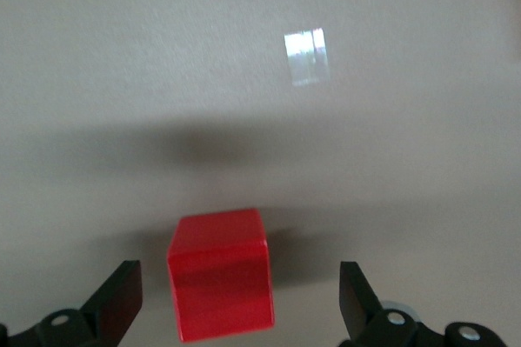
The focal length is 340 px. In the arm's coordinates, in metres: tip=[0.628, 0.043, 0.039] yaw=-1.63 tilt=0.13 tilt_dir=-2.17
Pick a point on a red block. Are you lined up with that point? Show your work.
Red block: pixel (221, 273)
Going straight down, the gripper lands at: (241, 269)
Offset right in the picture ≈ -0.010 m
Offset up in the picture ≈ -0.002 m
Picture right, in the arm's axes = (cos(yaw), sin(yaw)) = (cos(-1.63), sin(-1.63)) = (-0.059, -0.998)
Picture up, in the arm's axes = (-sin(yaw), cos(yaw)) = (0.998, -0.059)
Move = offset right * picture right + offset up * picture up = -0.010 * (-0.059, -0.998) + (-0.002) * (0.998, -0.059) = (-0.001, 0.010) m
Target = tip + move = (0.628, 0.043) + (-0.001, 0.010) = (0.627, 0.053) m
Length of the move = sqrt((-0.001)^2 + 0.010^2) = 0.010 m
Lined up (within 0.02 m)? 0.010 < 0.02, so yes
